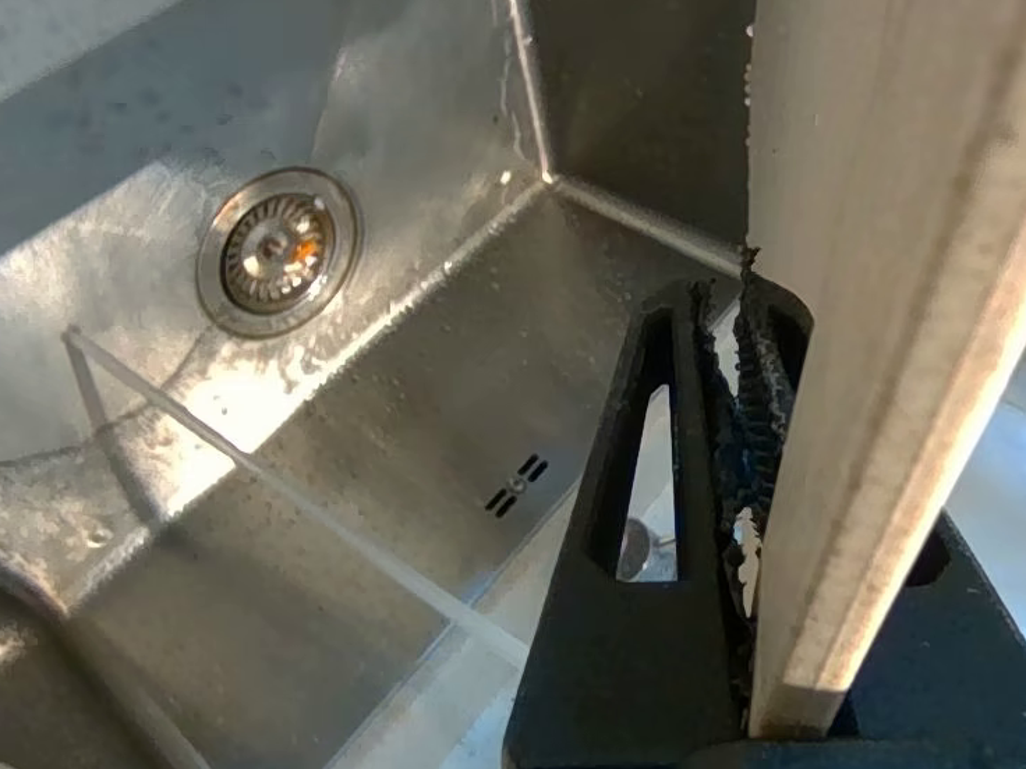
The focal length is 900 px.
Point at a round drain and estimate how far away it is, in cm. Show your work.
Position in the image: (278, 248)
Opposite edges: (226, 328), (326, 177)
Apparent size = sqrt((326 - 226)**2 + (328 - 177)**2) = 181 px
Actual size ~ 11.4 cm
Depth = focal length * actual size / apparent size = 900 * 11.4 / 181 = 56.7 cm
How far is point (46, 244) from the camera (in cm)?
45.1
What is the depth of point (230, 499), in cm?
59.8
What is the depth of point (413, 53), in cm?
58.4
